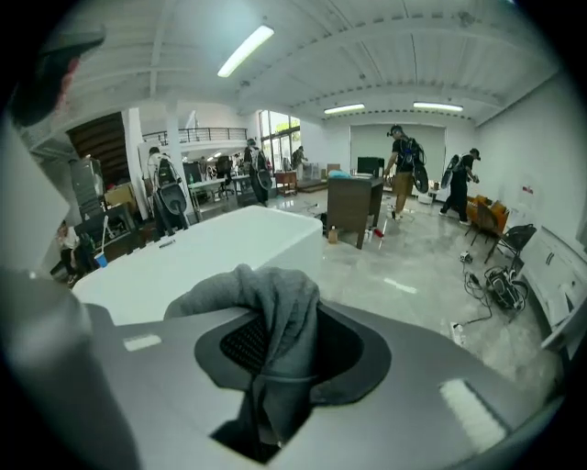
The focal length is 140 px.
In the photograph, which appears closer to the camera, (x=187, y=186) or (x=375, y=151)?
(x=187, y=186)

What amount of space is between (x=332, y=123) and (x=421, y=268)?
223.61 inches

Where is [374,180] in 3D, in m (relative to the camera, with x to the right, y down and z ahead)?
(0.782, -0.529, 1.231)

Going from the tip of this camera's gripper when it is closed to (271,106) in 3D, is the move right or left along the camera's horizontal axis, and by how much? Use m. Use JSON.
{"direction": "left", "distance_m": 0.660}

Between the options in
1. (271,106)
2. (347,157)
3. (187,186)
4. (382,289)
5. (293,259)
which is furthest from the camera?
(347,157)

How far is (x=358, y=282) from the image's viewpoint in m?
1.112

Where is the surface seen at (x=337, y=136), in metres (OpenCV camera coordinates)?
(1.576, -3.765, 4.630)

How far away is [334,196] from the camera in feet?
4.689

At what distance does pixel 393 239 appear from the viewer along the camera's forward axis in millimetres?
1675

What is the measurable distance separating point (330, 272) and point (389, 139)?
5147 millimetres

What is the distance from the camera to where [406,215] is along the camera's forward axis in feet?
8.000

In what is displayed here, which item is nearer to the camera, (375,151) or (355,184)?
(355,184)

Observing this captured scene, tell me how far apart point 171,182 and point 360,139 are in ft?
18.664

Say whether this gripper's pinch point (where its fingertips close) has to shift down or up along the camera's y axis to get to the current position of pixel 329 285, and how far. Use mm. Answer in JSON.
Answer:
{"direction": "down", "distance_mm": 393}

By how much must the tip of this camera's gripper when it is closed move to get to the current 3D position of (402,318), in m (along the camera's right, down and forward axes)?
(0.754, 0.546, 0.641)

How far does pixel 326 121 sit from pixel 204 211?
5393 mm

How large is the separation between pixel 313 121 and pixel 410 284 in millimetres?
5543

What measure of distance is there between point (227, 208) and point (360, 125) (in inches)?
206.24

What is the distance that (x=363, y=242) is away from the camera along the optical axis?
164.9 cm

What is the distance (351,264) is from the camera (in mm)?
1321

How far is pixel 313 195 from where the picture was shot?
398.2 cm

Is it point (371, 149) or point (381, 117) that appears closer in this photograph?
point (381, 117)

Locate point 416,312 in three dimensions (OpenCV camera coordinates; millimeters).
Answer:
(892, 588, 749)

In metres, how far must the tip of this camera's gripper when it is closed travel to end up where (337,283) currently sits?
1.149

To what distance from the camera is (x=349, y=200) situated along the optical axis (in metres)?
1.337

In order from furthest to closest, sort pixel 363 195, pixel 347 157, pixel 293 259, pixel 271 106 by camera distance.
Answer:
pixel 347 157 → pixel 271 106 → pixel 363 195 → pixel 293 259

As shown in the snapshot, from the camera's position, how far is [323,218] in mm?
2092
